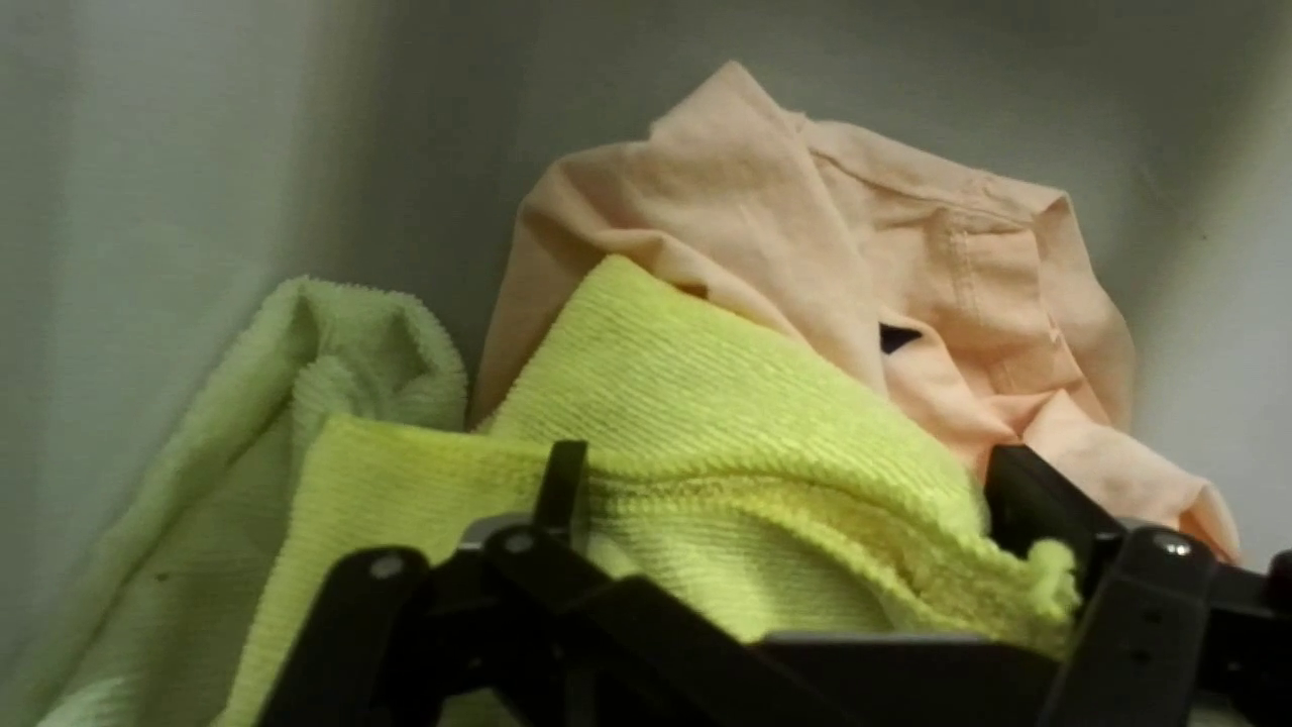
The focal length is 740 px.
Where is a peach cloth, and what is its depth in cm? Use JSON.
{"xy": [828, 230], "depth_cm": 17.2}
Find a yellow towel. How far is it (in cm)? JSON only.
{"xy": [795, 511], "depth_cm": 14.2}
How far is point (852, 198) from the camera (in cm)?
18.0
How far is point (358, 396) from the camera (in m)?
0.172
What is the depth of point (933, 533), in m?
0.133
